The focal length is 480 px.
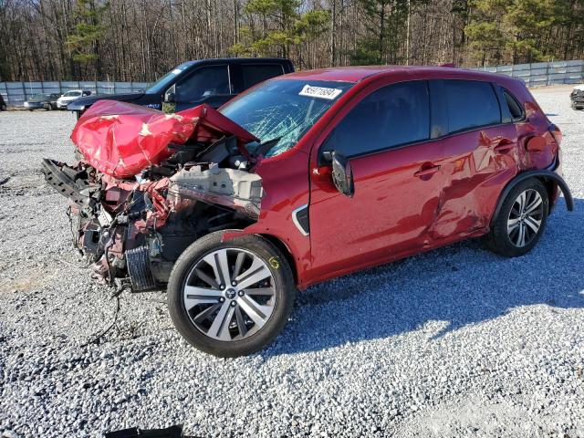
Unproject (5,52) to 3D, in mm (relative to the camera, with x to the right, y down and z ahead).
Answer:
(-29455, -17092, 49688)

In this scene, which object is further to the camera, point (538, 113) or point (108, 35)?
point (108, 35)

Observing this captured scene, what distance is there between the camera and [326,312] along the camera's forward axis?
3627mm

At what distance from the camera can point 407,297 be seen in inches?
151

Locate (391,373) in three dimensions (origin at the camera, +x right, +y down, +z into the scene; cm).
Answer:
(60, 94, 293)

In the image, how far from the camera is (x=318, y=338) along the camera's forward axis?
10.8 feet

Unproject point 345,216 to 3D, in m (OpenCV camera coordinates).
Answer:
(0.37, -0.02, 3.38)

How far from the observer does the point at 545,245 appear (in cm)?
488

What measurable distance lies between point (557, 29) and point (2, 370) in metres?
59.1

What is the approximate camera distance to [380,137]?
3.59 metres

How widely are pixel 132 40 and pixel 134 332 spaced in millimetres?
59888

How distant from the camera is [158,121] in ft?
10.6

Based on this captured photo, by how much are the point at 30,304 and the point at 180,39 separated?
58.3 meters

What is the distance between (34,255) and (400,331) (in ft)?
11.5

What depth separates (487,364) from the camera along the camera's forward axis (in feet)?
9.89

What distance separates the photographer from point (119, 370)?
116 inches

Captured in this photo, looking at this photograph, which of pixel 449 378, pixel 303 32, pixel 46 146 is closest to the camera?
pixel 449 378

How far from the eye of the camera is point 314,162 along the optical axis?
128 inches

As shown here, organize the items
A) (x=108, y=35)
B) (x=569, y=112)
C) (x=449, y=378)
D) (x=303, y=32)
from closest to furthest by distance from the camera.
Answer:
1. (x=449, y=378)
2. (x=569, y=112)
3. (x=303, y=32)
4. (x=108, y=35)

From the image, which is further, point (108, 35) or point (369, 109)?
point (108, 35)

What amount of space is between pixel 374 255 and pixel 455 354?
903 mm

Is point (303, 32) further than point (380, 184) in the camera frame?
Yes

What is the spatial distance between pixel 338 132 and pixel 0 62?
5632 centimetres
